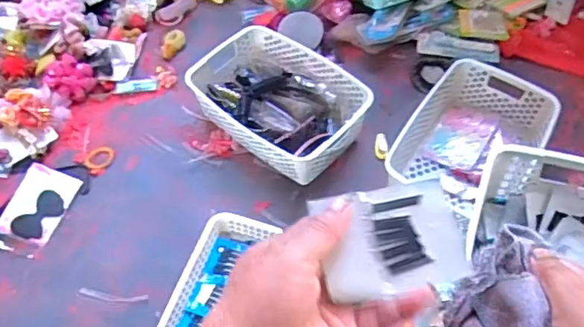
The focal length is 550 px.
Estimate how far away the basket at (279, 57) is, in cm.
97.4
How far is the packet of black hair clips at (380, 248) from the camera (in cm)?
32.4
